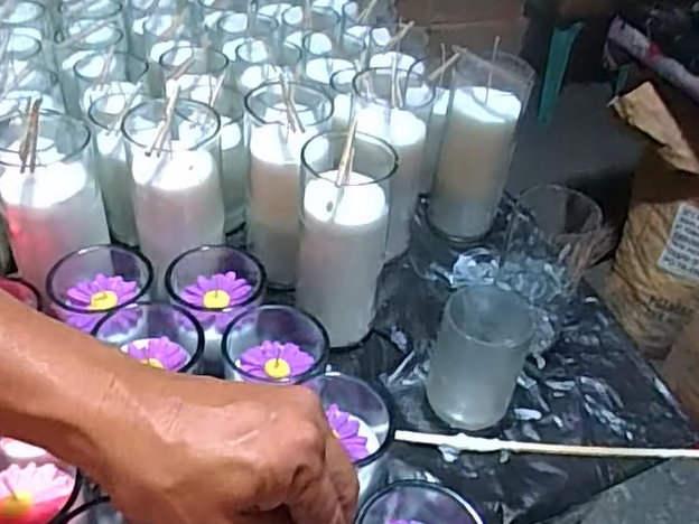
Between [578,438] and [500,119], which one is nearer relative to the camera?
[578,438]

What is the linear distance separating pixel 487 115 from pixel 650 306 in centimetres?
110.4

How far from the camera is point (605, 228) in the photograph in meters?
1.798

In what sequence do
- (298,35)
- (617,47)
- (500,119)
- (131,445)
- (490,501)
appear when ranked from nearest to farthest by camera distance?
1. (131,445)
2. (490,501)
3. (500,119)
4. (298,35)
5. (617,47)

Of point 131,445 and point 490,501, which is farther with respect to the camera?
point 490,501

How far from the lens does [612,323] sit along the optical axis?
644mm

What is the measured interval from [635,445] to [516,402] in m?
0.094

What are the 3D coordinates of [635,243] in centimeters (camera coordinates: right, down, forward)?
(67.0, -4.3, 163.3)

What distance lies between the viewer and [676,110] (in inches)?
54.77

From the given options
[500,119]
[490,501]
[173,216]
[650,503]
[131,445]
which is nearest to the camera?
[131,445]

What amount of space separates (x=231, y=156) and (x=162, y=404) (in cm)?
38.6

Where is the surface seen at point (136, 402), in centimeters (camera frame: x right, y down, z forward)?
(-8.9, 5.9, 29.1)

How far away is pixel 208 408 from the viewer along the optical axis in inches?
11.59

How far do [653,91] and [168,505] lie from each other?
1422 mm

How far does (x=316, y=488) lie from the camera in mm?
294

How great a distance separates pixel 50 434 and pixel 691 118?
1.418 m

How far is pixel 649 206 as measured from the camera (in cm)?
160.5

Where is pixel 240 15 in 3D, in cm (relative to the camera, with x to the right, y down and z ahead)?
(-13.0, -29.3, 82.7)

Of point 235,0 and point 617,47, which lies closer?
point 235,0

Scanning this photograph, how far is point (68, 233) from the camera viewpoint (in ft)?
1.661

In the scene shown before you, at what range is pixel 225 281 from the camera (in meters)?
0.548

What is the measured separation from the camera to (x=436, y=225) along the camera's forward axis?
716 millimetres

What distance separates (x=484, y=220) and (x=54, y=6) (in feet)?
1.775
